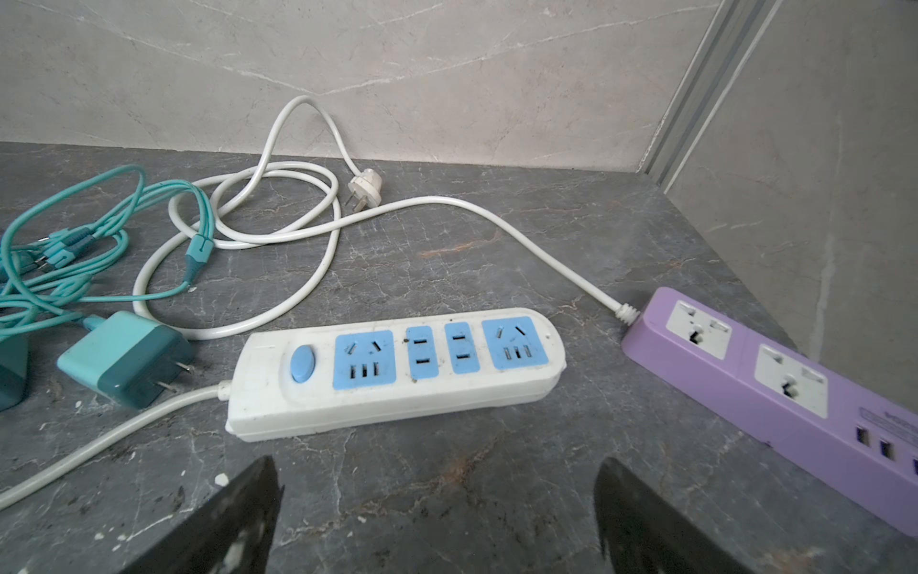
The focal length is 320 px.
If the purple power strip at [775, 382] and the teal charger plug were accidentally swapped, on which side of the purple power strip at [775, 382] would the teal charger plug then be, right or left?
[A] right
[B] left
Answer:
[A]
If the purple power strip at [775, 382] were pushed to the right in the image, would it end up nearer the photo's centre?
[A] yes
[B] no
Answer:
[B]
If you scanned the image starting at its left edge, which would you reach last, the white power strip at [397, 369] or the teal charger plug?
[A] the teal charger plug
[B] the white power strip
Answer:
[B]
